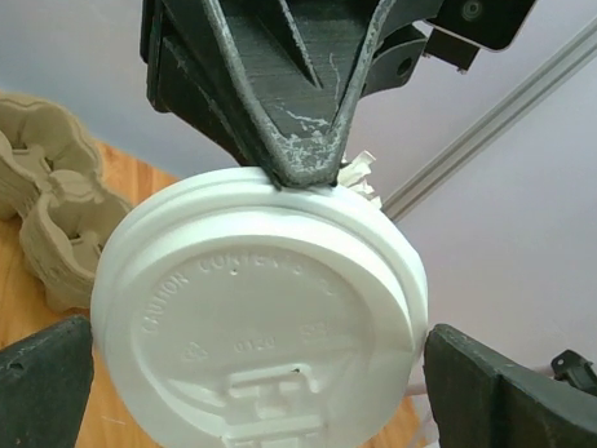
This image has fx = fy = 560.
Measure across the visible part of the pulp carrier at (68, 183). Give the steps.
Physical span ≈ 9.7 cm
Opposite edges: (14, 217), (101, 164)
Span in pixels = √((101 − 14)² + (217 − 164)²) = 102 px
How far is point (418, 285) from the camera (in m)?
0.132
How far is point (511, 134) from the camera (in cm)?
86.5
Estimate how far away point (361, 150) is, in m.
0.886
